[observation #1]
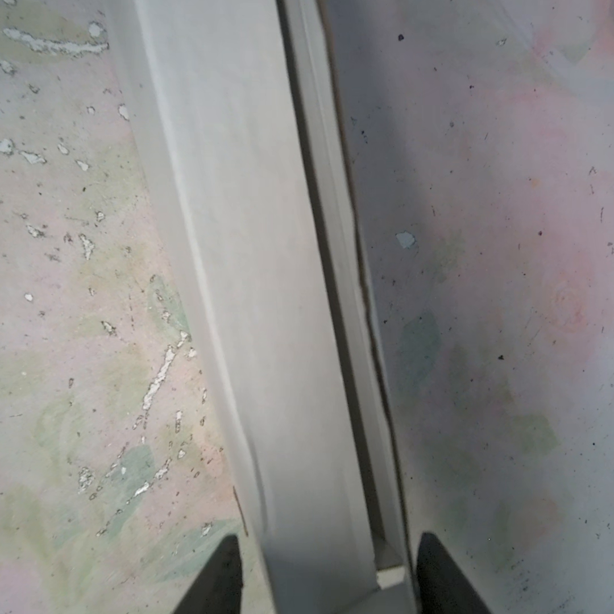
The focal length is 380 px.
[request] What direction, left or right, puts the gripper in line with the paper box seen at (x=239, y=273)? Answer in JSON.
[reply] {"answer": "left"}
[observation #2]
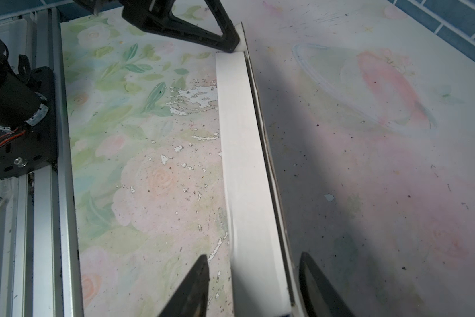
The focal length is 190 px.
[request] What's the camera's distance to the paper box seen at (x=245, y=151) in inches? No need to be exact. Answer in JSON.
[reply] {"answer_in": 5}
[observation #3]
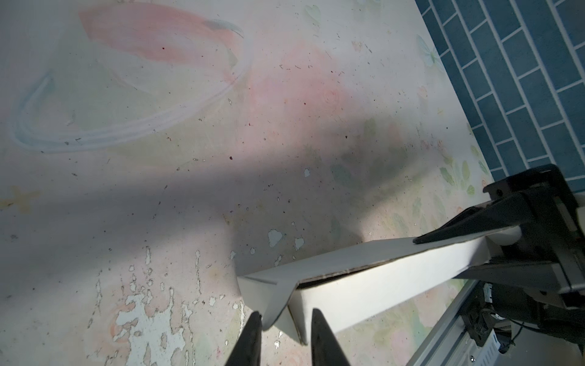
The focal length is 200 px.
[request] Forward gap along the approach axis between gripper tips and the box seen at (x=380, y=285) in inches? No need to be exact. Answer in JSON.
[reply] {"answer_in": 1}
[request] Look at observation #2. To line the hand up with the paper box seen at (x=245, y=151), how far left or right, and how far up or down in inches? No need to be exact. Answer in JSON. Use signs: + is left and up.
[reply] {"left_in": 0, "up_in": 1}
